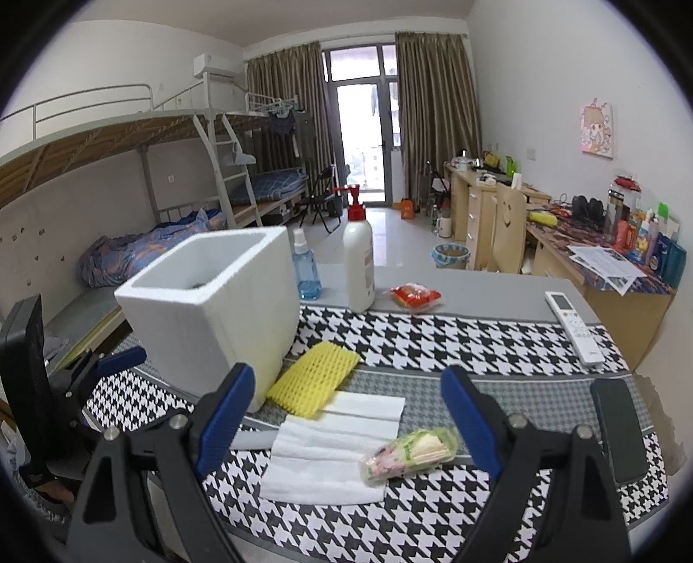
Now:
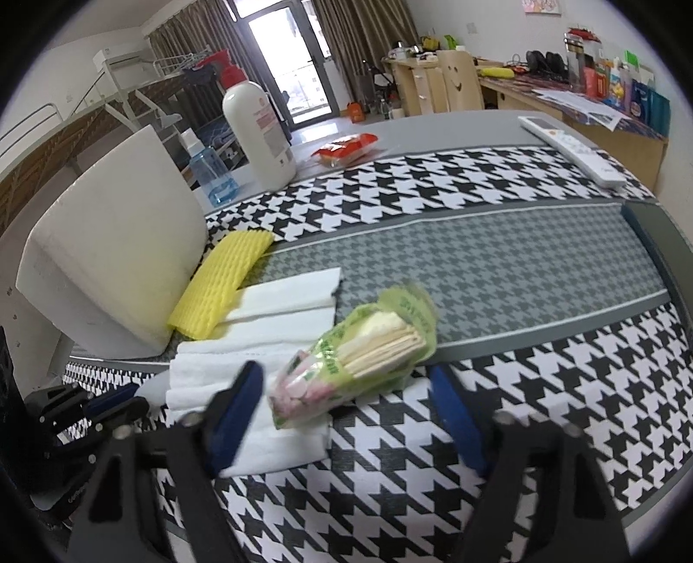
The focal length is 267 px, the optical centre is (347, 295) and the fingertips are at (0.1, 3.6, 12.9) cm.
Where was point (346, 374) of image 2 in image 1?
[413, 461]
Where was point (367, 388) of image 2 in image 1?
[415, 470]
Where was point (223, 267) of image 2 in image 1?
[324, 370]
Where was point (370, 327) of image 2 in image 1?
[424, 441]
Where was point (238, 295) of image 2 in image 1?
[333, 395]
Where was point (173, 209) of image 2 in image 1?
[285, 309]
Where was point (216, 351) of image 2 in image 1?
[319, 428]
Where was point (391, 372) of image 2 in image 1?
[429, 464]
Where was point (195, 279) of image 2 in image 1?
[294, 368]
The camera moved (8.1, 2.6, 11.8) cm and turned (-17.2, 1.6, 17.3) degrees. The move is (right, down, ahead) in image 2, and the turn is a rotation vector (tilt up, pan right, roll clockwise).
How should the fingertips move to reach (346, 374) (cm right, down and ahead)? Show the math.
Same point in image 1: (413, 461)
Lens distortion: too large to triangulate
Depth ≈ 10.3 cm
Right of the camera ≈ 0.0 cm
Down from the camera ≈ 3.2 cm
Offset = (right, down, depth) − fingertips = (0.0, 3.2, 10.3) − (0.1, 3.6, 12.9) = (-0.1, -0.4, -2.6) cm
If I closed now, would that point be between the fingertips? maybe
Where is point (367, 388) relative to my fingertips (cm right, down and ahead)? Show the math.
Same point in image 1: (415, 470)
Lens distortion: too large to triangulate
Depth ≈ 11.2 cm
Right of the camera ≈ 0.9 cm
Down from the camera ≈ 4.1 cm
Offset = (right, down, depth) − fingertips = (0.9, 4.1, 11.2) − (0.1, 3.6, 12.9) = (0.8, 0.5, -1.7) cm
If I closed now, would that point be between the fingertips? yes
